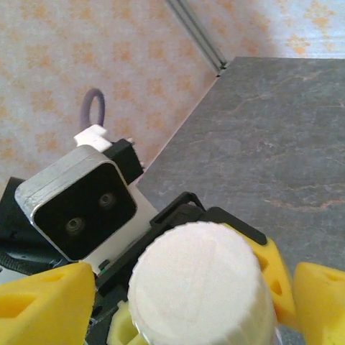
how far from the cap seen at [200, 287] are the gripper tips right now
1.6cm
